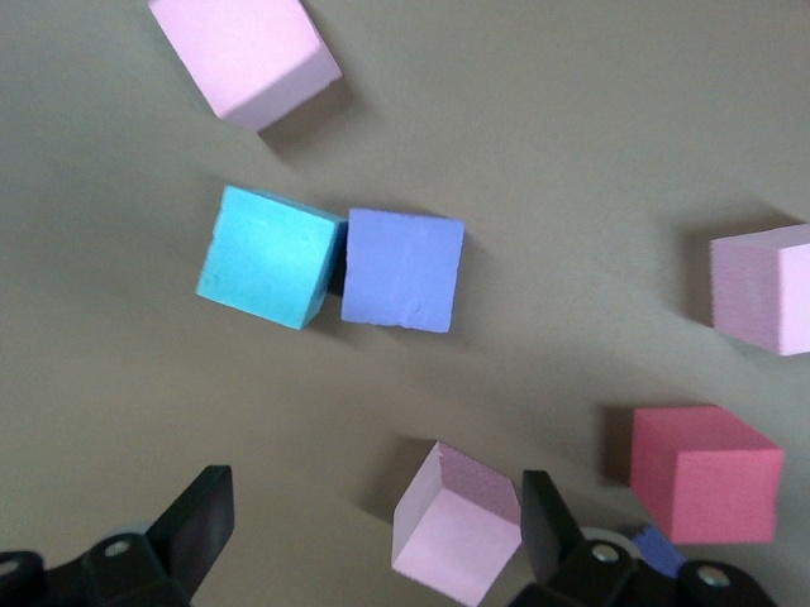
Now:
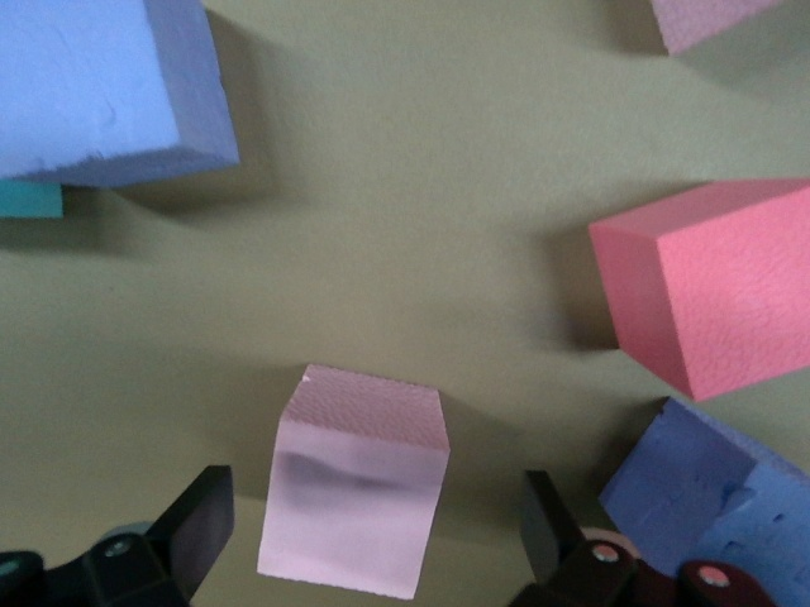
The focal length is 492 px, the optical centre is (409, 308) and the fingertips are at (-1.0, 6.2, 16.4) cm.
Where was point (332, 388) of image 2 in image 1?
[457, 466]
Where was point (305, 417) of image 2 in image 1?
[453, 488]
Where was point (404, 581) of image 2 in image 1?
[474, 595]
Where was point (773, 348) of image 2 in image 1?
[724, 527]
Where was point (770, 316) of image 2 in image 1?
[727, 510]
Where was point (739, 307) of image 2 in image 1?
[712, 501]
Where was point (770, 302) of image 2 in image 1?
[729, 503]
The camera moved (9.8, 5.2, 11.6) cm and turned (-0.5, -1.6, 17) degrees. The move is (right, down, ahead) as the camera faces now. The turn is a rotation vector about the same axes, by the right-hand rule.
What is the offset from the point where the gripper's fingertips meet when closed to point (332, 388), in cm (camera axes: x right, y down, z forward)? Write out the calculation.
Match in image 1: (457, 466)
Lens distortion: small
Without the rotation = (457, 466) rotated by (0.5, 1.6, -17) degrees = (514, 439)
Disparity in x = 514 - 332 = 182 px
Pixels from centre = 514 - 409 = 105 px
Depth = (focal length * move right - pixels from centre * move ahead) / disparity = (492 * 9.8 - 105 * 11.6) / 182 = (4821.6 - 1218) / 182 = 3603.6 / 182 = 19.8 cm
Right of the camera = (x - centre x) * depth / focal length = (332 - 409) * 19.8 / 492 = -3.1 cm
Down from the camera = (y - centre y) * depth / focal length = (388 - 308) * 19.8 / 492 = 3.2 cm
From the fingertips = (right, down, depth) - fingertips = (-3.1, 3.2, 19.8) - (-1.0, 6.2, 16.4) = (-2.1, -3.0, 3.4) cm
Would closing now pinch that exact spot? no
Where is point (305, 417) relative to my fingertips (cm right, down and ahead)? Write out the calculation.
Match in image 1: (453, 488)
Lens distortion: small
Without the rotation = (453, 488) rotated by (0.5, 1.6, -17) degrees = (517, 461)
Disparity in x = 517 - 305 = 212 px
Pixels from centre = 517 - 409 = 108 px
Depth = (focal length * move right - pixels from centre * move ahead) / disparity = (492 * 9.8 - 108 * 11.6) / 212 = (4821.6 - 1252.8) / 212 = 3568.8 / 212 = 16.8 cm
Right of the camera = (x - centre x) * depth / focal length = (305 - 409) * 16.8 / 492 = -3.6 cm
Down from the camera = (y - centre y) * depth / focal length = (417 - 308) * 16.8 / 492 = 3.7 cm
From the fingertips = (right, down, depth) - fingertips = (-3.6, 3.7, 16.8) - (-1.0, 6.2, 16.4) = (-2.6, -2.5, 0.4) cm
Would closing now pinch that exact spot? no
